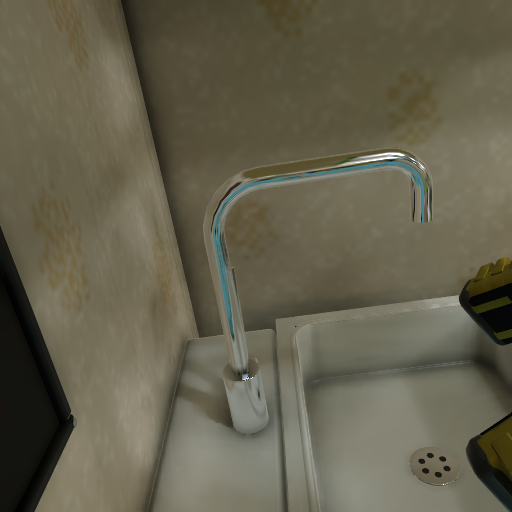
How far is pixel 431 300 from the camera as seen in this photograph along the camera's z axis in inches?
27.88

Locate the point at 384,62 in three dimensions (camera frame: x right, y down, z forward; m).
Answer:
(0.171, -0.258, 0.654)

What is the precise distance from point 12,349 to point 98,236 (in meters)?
0.18

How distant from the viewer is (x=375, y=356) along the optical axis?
0.72m

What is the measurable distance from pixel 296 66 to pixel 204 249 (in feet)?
0.98

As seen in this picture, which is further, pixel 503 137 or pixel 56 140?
pixel 503 137

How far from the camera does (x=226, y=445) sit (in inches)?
20.24

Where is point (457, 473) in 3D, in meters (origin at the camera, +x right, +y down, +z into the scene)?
(0.227, 0.245, 0.553)

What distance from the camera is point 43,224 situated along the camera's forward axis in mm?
339

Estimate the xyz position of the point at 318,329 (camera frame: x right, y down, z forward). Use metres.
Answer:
(0.090, 0.105, 0.703)

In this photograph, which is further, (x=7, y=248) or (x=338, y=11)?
(x=338, y=11)

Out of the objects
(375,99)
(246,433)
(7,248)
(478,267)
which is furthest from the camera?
(478,267)

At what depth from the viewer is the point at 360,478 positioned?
56.9 centimetres

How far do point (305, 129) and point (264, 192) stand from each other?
0.11 m

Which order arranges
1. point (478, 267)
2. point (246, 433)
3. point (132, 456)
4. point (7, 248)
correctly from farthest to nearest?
point (478, 267), point (246, 433), point (132, 456), point (7, 248)

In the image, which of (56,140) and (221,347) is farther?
(221,347)

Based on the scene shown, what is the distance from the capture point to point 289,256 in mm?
768

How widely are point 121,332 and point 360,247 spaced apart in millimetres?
425

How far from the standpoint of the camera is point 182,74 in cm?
66.0

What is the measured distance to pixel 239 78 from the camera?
662mm

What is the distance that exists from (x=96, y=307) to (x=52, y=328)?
80mm

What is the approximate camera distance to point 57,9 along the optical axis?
1.365 ft

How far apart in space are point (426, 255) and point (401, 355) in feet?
0.54
